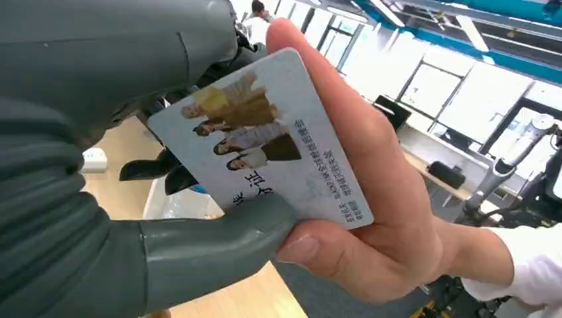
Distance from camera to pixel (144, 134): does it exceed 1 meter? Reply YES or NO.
NO
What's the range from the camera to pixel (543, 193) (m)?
Seen from the camera, pixel (543, 193) lies at a depth of 1.325 meters.
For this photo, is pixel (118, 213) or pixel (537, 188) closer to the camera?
Of pixel (118, 213) and pixel (537, 188), the one in front from the camera's view is pixel (118, 213).
